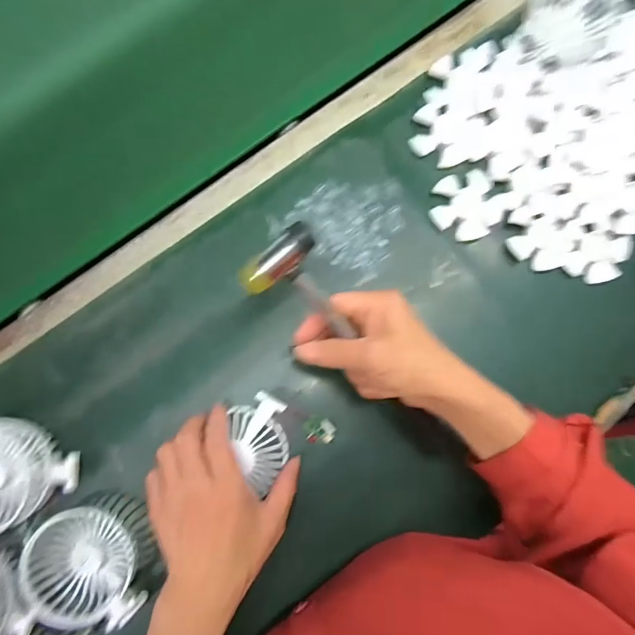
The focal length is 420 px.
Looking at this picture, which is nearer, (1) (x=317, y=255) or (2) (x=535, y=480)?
(2) (x=535, y=480)

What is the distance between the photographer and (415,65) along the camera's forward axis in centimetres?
48.4

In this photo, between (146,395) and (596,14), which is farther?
(596,14)

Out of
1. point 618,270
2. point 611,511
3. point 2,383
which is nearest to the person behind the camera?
point 611,511

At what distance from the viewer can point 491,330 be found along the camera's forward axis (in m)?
0.453

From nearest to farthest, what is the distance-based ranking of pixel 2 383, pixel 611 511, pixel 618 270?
pixel 611 511 → pixel 2 383 → pixel 618 270

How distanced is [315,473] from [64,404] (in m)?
0.255

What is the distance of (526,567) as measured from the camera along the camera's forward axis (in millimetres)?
295

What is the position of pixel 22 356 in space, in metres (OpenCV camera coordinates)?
(-0.268, 0.037, 0.382)

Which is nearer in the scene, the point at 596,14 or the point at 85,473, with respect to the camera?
the point at 85,473

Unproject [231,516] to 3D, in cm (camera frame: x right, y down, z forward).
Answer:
(-6.5, 15.1, 30.5)

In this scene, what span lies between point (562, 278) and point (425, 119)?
0.222 metres

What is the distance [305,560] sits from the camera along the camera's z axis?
414 mm

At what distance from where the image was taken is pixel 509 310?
0.451 meters

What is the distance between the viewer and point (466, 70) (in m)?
0.478

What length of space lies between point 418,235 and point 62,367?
0.372 m

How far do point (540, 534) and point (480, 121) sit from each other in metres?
0.406

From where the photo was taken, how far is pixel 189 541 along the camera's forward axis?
30.4 centimetres

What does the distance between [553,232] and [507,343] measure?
123 mm

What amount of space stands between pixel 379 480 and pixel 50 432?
0.327 m

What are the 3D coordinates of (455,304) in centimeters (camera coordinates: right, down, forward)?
(14.6, -1.1, 45.1)

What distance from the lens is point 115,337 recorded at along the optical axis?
1.331 ft

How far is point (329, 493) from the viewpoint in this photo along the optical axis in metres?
0.438
